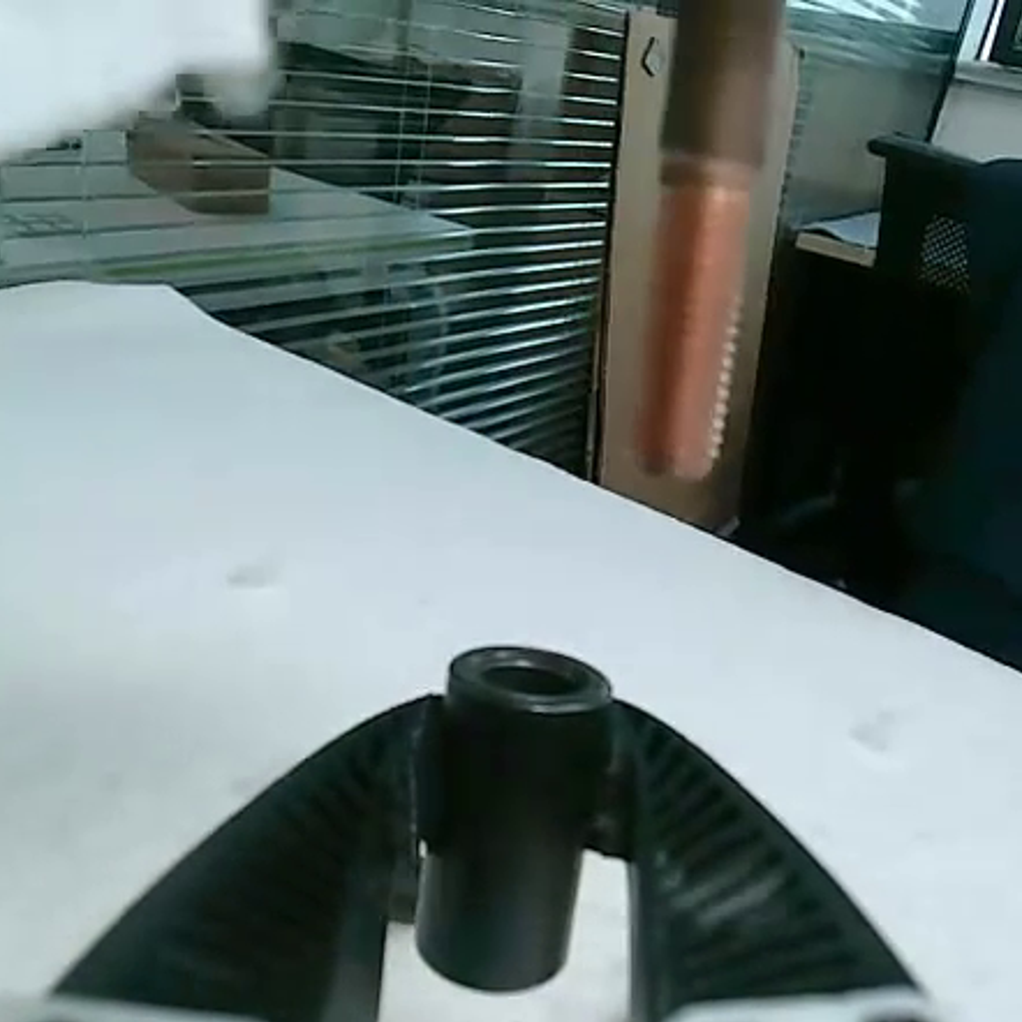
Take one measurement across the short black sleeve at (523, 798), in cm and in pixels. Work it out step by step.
Real size ≈ 4.0 cm
Edges: (523, 648), (523, 988)
Size in pixels = 988 − 648 = 340 px
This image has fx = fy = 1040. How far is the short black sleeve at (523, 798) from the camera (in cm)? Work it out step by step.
Distance = focal length × real size ÷ size in pixels = 1040 × 4.0 ÷ 340 = 12.2 cm
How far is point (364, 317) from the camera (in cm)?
100.9
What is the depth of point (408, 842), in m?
0.113
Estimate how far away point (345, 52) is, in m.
0.903
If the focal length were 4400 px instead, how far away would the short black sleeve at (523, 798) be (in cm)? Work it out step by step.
Distance = focal length × real size ÷ size in pixels = 4400 × 4.0 ÷ 340 = 51.8 cm
